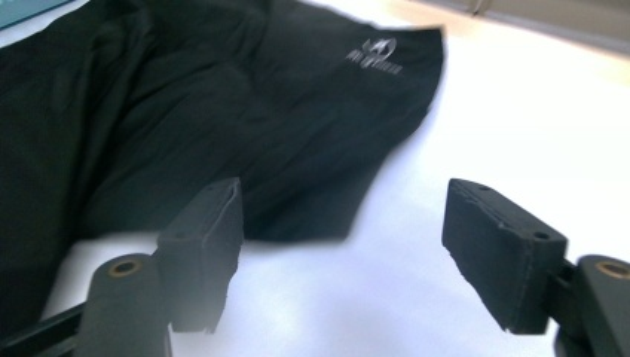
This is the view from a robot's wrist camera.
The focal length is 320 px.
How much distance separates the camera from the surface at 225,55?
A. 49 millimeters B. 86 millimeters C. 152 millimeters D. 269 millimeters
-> D
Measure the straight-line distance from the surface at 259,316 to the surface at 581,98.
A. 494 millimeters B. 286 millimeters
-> B
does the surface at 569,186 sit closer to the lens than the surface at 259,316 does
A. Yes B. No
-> B
